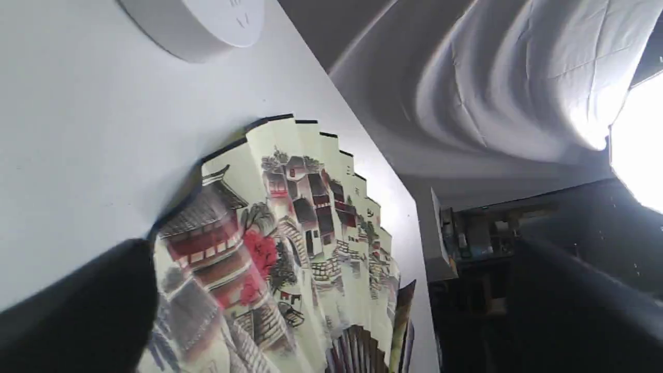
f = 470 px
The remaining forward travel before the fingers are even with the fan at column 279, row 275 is 6.9 inches.
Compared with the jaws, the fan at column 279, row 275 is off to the left.
